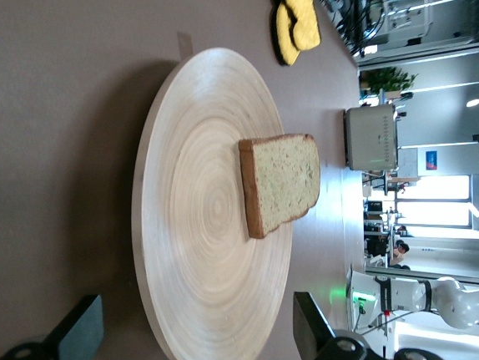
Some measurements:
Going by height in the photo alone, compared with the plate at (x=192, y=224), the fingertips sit lower.
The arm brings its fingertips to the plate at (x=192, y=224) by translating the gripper 14 millimeters to the left, 10 millimeters up and 125 millimeters forward.
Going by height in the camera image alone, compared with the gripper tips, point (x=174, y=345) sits lower.
